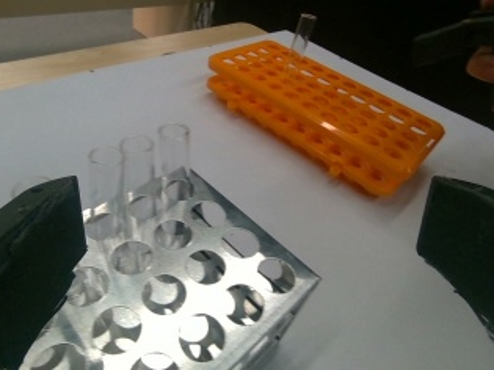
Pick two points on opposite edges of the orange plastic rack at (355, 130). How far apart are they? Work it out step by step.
True size ≈ 23.9 cm
Edges: (209, 60), (419, 165)
Size in pixels = sqrt((419 - 209)^2 + (165 - 60)^2) = 235 px
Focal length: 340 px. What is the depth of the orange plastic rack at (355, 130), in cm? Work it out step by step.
Distance = focal length * true size / size in pixels = 340 * 23.9 / 235 = 34.6 cm
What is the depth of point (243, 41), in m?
0.572
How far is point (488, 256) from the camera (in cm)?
7.1
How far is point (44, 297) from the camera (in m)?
0.072
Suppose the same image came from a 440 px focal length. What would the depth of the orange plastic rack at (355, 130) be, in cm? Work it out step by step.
Distance = focal length * true size / size in pixels = 440 * 23.9 / 235 = 44.7 cm
